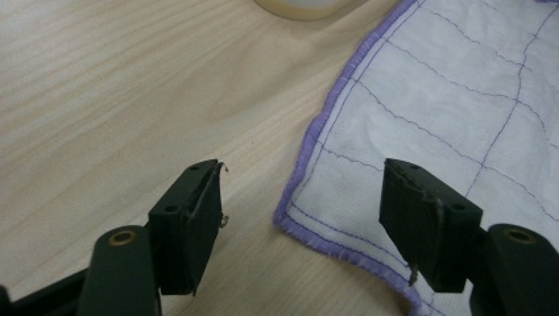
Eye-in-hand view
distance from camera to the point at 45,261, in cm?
10.4
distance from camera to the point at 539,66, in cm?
18.7
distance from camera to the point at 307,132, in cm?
13.9
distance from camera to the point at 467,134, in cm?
15.7
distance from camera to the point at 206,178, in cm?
8.5
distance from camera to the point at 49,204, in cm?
11.1
